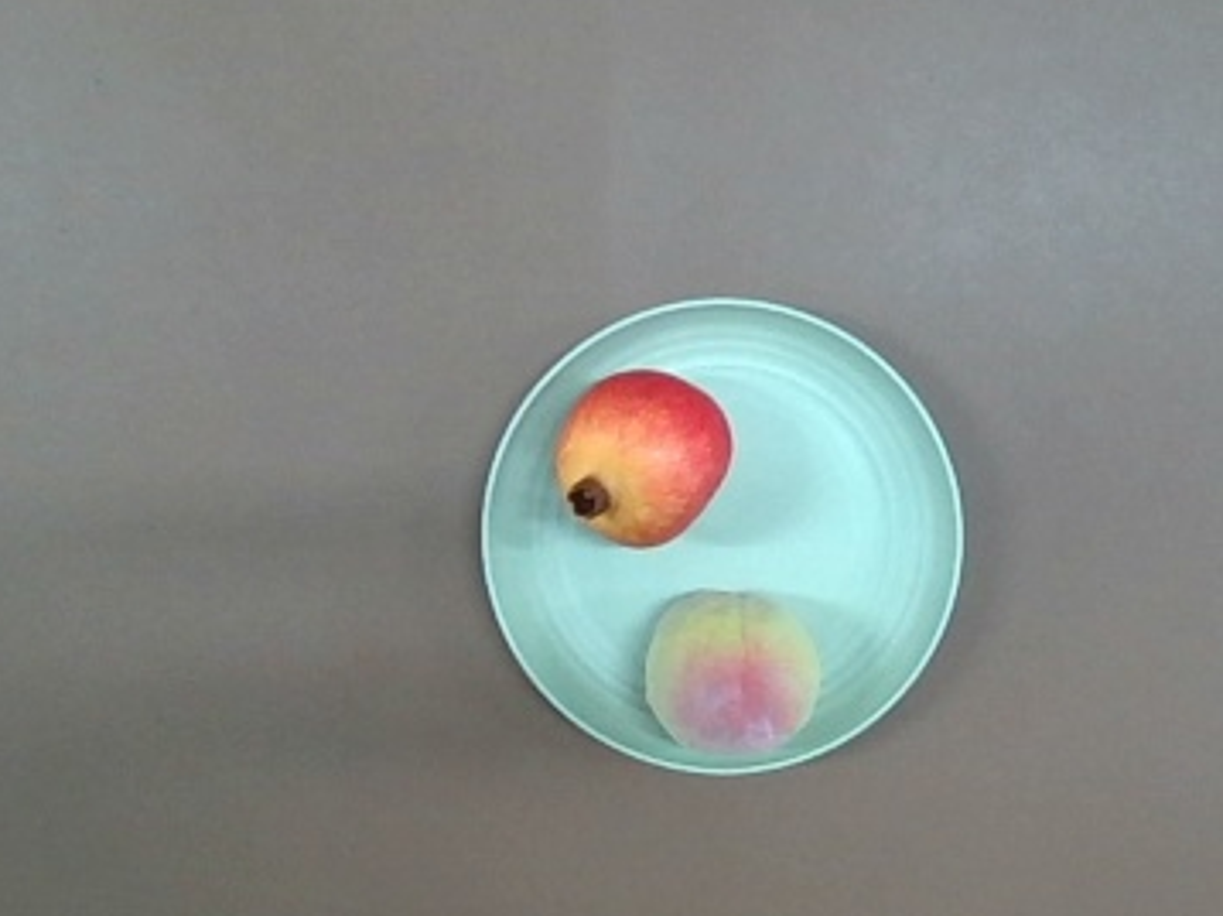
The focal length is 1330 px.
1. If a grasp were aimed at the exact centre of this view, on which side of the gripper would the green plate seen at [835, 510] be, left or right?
right
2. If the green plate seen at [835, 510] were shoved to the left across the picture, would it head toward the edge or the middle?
the middle
